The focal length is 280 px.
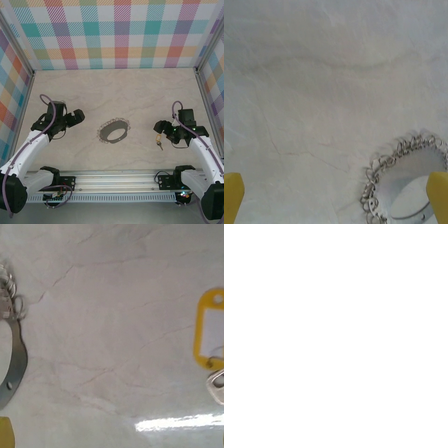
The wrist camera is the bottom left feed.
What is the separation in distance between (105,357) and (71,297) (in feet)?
0.180

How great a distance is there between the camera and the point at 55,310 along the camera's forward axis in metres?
0.233

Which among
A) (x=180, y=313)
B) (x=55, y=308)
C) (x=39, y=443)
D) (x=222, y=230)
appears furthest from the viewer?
(x=39, y=443)

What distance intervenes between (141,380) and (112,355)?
29 mm

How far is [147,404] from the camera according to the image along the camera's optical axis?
0.666 ft

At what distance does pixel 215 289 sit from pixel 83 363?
120mm

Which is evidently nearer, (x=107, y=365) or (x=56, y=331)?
(x=107, y=365)

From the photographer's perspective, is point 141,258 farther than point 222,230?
Yes

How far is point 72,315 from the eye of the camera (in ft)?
0.736

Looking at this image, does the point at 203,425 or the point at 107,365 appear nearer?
the point at 203,425

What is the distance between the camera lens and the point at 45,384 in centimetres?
26.0

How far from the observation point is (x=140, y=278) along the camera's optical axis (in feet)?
0.605

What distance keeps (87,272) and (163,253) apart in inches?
2.42

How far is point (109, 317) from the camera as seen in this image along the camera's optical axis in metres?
0.205

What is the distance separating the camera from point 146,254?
0.178 meters

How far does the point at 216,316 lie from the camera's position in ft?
0.532

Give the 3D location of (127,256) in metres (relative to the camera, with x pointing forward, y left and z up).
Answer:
(0.186, -0.011, 0.054)

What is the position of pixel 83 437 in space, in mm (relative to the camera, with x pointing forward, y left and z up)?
(246, 25, -88)

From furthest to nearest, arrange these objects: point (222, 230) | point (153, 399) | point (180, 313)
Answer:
point (153, 399), point (180, 313), point (222, 230)

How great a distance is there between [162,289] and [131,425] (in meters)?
0.107

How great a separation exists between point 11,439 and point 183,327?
0.120m

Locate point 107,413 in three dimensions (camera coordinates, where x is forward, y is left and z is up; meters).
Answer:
(0.225, 0.003, -0.062)

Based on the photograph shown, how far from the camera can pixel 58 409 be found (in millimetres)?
257
